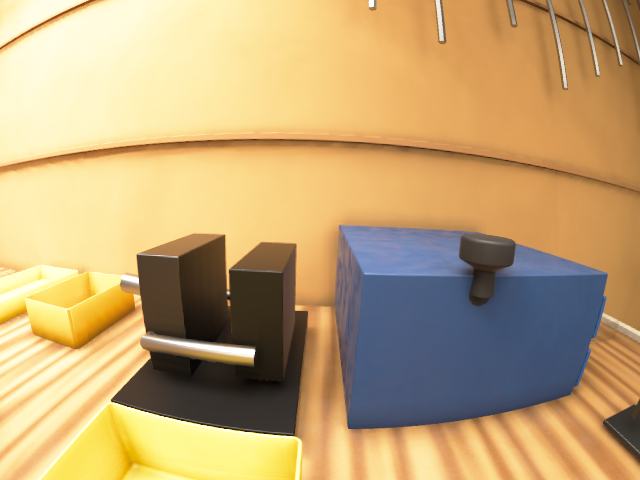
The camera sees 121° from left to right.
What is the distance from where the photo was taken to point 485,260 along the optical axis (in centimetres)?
25.7

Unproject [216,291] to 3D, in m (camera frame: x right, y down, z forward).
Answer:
(-0.161, 0.080, 0.450)

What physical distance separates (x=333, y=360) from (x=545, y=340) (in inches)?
13.03

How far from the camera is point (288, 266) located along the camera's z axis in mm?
372

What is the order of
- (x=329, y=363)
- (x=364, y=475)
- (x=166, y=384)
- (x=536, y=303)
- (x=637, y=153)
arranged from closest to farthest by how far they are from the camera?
(x=364, y=475) < (x=536, y=303) < (x=166, y=384) < (x=329, y=363) < (x=637, y=153)

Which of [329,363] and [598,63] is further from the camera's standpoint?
[598,63]

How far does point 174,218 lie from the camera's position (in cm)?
70.4

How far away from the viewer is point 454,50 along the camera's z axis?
63.1 cm

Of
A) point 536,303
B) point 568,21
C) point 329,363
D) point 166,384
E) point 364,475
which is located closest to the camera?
point 364,475

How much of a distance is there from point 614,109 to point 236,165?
4.131 feet

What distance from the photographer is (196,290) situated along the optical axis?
36.9 cm

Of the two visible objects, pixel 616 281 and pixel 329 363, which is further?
pixel 616 281

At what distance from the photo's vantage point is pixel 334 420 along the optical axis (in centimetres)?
33.4

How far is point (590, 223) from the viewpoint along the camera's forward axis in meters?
0.698

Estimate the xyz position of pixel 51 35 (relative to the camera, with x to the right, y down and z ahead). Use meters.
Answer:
(-0.960, -0.731, 0.600)

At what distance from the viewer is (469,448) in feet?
0.872

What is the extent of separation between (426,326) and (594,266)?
910mm

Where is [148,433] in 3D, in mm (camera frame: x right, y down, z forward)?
(-155, 174, 205)

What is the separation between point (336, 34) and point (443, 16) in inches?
10.78

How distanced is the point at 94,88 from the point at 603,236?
1670 mm

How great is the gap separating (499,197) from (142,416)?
2.732ft

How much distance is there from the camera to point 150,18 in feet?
2.010

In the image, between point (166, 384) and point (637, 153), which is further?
point (637, 153)
